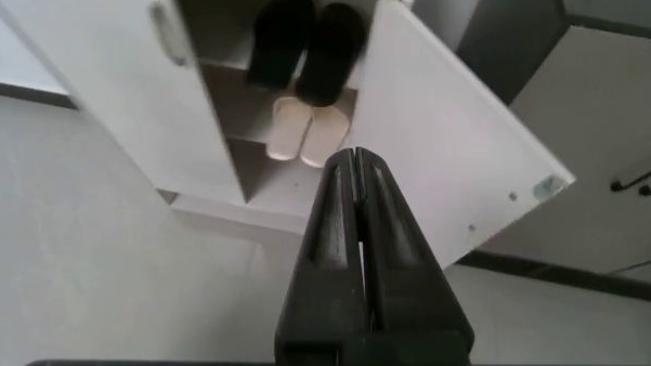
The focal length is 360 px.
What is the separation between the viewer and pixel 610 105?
47.4 centimetres

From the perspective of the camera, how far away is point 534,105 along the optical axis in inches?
19.41

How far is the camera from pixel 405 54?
41.0cm

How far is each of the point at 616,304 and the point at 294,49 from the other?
1251 mm

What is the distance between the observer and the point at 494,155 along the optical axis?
1.150 feet

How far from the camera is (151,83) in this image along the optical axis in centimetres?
60.6

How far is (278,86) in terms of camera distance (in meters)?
0.609

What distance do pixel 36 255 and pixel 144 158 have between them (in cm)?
59.8

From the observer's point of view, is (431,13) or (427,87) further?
(431,13)

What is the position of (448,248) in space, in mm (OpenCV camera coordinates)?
(178, 94, 510)

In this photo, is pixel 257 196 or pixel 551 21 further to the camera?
pixel 257 196

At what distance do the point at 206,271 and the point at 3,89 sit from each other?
1.021m

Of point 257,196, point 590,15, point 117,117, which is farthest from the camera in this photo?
point 257,196

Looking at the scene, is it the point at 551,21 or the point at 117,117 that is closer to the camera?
the point at 551,21

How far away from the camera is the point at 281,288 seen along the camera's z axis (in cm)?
110.2

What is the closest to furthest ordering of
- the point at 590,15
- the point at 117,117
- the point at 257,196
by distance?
the point at 590,15, the point at 117,117, the point at 257,196

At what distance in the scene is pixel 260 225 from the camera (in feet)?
3.795

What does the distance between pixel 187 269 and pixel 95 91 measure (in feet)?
2.097

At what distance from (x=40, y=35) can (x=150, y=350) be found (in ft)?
2.857

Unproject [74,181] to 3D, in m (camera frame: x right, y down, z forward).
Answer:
(-0.853, -0.005, 1.215)

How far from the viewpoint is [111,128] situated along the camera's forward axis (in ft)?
2.478

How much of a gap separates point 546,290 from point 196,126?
1.140 meters

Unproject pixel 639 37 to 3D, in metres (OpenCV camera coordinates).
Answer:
(0.347, -0.161, 0.386)
